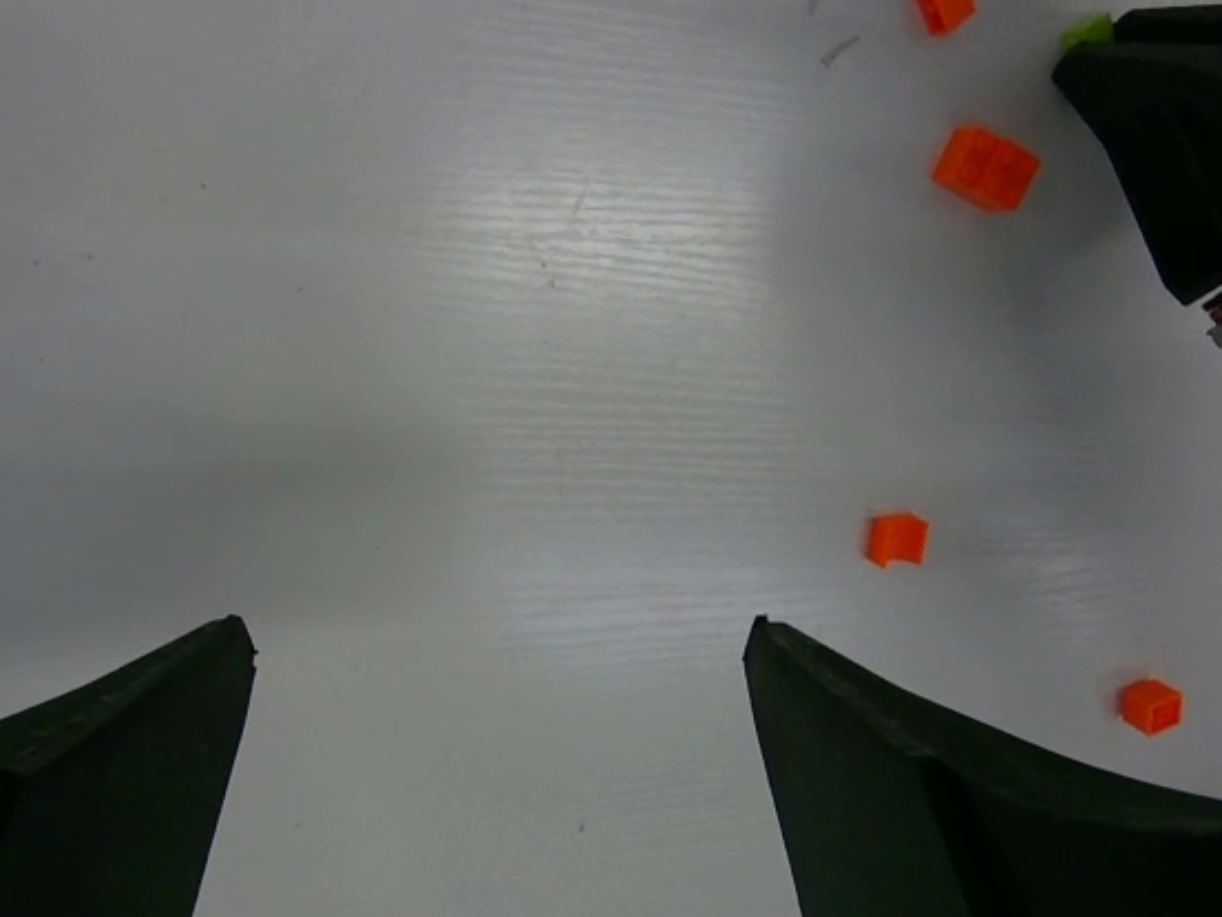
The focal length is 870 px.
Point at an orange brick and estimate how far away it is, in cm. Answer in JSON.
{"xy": [896, 535], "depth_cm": 29.5}
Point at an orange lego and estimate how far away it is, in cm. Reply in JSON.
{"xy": [984, 166], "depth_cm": 25.2}
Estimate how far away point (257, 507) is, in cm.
24.1
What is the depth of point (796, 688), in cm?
12.4
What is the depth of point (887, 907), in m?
0.092
